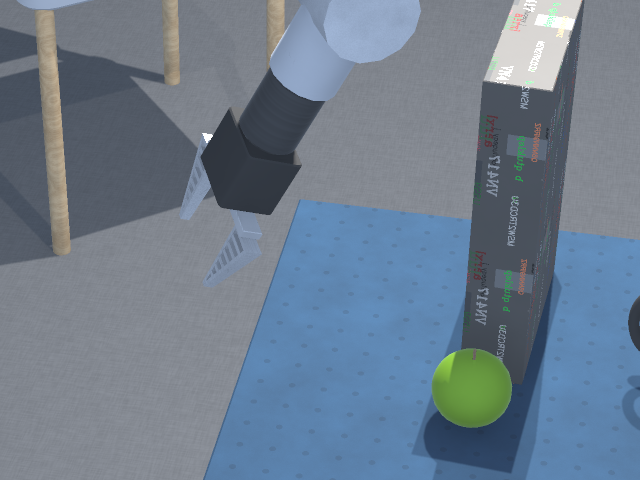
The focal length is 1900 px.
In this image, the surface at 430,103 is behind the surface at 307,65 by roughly 217 centimetres.
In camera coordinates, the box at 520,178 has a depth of 155 centimetres.
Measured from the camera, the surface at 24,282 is 290 centimetres away.
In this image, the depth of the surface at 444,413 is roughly 160 centimetres.
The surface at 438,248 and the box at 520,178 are 30 centimetres apart.
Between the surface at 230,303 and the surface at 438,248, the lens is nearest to the surface at 438,248.
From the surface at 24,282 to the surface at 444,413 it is 141 centimetres.
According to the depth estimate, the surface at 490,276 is 161 centimetres from the camera.
